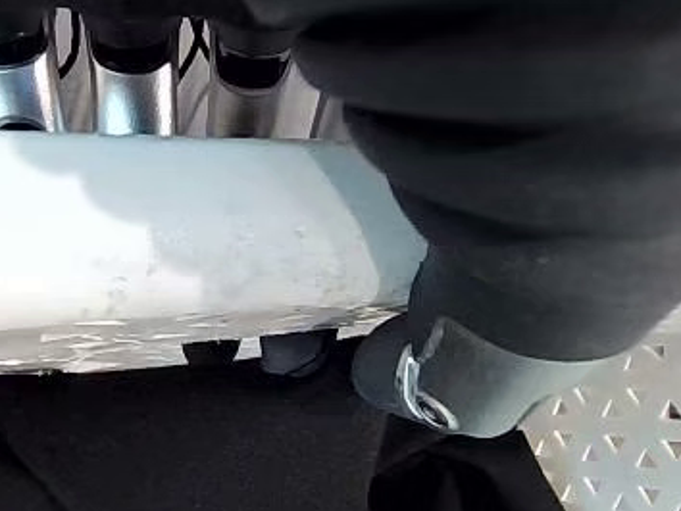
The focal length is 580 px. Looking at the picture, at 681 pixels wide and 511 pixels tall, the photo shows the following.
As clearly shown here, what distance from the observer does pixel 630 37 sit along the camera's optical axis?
0.044 m

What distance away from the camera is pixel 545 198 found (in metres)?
0.058

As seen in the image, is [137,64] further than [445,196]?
Yes

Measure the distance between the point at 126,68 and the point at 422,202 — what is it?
86 millimetres

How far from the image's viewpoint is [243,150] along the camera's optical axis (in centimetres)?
8.0

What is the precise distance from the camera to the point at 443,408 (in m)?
0.087

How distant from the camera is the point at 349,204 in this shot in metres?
0.084

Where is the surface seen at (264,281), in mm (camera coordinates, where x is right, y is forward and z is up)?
(-11, 82, -4)

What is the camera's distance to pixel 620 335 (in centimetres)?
7.3

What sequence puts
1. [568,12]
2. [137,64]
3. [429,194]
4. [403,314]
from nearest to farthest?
1. [568,12]
2. [429,194]
3. [403,314]
4. [137,64]

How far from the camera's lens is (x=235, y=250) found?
0.079 meters

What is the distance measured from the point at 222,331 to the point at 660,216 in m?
0.065

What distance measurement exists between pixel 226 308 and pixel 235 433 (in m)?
0.039

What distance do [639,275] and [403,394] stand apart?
0.128 feet

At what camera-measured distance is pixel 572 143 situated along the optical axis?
0.053 metres

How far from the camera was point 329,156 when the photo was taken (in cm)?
8.4

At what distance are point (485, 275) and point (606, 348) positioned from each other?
0.018 metres

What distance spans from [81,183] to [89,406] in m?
0.064

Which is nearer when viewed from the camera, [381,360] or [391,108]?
[391,108]

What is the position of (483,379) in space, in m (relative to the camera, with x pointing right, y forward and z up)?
(0.019, 0.080, -0.016)

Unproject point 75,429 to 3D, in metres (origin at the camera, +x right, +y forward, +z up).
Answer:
(-0.054, 0.115, -0.036)

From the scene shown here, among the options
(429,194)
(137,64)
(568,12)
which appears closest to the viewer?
(568,12)

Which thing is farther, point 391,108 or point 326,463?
point 326,463
